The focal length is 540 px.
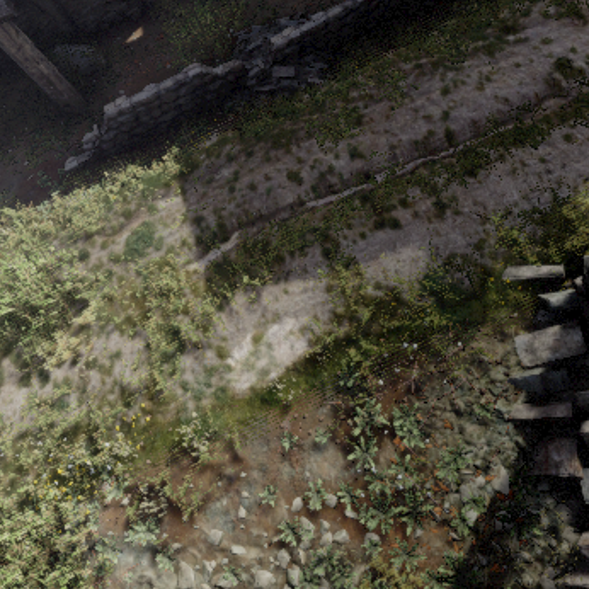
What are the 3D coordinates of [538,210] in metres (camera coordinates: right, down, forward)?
(3.06, -1.08, 6.63)

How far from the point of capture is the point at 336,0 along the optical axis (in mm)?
9338

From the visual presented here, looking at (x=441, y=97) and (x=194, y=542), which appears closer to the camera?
(x=194, y=542)

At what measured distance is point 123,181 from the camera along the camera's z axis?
8955 millimetres

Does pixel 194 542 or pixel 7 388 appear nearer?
pixel 194 542

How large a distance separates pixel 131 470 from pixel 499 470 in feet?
14.2

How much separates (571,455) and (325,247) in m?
3.68

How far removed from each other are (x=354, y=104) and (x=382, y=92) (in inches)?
17.9

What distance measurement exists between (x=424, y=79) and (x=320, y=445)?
5425 millimetres

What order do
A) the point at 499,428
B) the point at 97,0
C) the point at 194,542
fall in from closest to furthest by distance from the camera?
the point at 499,428, the point at 194,542, the point at 97,0

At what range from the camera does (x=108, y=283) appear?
27.1ft

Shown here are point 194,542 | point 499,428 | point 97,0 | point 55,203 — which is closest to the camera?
point 499,428

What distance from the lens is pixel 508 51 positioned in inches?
300

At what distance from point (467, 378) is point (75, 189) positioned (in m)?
6.90

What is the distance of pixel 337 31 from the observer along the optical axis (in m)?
8.56

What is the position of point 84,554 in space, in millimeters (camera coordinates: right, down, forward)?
(-2458, 2978, 6960)

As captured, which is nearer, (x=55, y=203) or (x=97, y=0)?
(x=55, y=203)

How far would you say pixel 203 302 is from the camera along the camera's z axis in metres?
7.56

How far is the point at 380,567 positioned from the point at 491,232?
3.94 metres

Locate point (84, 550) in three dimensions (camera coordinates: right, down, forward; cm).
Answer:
(-245, 293, 693)

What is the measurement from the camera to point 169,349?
7445 millimetres

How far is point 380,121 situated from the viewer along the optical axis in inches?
310

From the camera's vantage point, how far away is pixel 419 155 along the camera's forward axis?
7494 mm
